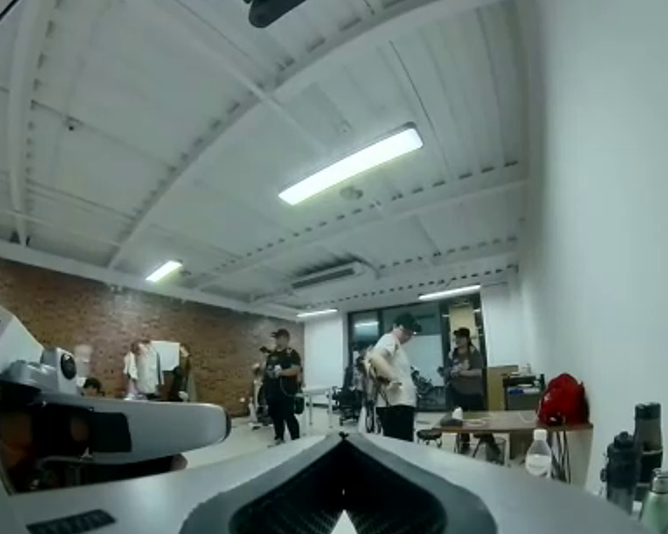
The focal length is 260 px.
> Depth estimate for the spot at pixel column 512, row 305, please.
Around 439.7 cm.
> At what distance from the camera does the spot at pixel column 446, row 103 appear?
Somewhere near 173.6 cm.
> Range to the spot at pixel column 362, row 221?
Its depth is about 304.1 cm.
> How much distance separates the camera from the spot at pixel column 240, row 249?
That's 393.9 cm.
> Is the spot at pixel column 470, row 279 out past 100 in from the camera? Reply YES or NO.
YES.
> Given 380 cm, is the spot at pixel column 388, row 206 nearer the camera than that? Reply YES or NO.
YES.
